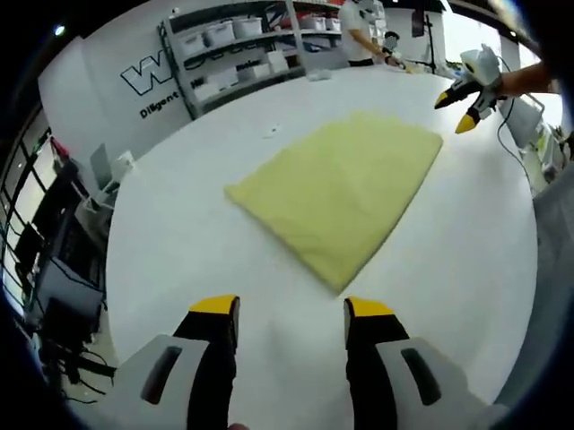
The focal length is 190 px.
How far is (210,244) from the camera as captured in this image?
22.6 cm

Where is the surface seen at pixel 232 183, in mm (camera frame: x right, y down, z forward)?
(-96, -52, 303)

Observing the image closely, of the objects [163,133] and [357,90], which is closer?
[357,90]

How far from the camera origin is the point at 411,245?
0.169m

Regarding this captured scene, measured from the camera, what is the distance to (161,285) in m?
0.195

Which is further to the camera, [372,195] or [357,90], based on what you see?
[357,90]

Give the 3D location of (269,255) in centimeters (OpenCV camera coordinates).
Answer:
(-2.2, 4.4, 19.9)

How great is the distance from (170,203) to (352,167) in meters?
0.324

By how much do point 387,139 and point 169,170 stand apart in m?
0.511

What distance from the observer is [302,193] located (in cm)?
24.2

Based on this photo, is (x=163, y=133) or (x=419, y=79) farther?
(x=163, y=133)

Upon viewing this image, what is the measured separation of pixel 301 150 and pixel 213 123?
0.473 m

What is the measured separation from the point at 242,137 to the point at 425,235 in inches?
16.64

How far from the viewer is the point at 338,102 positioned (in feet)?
1.592

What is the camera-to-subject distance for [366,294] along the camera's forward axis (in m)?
0.151

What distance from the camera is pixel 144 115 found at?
1558 millimetres

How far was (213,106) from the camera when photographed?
2024mm

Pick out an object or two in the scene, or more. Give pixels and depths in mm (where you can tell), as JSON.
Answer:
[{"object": "pale yellow garment", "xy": [341, 193], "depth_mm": 229}, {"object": "person", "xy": [363, 31]}, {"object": "round white table", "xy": [179, 242], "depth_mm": 239}]
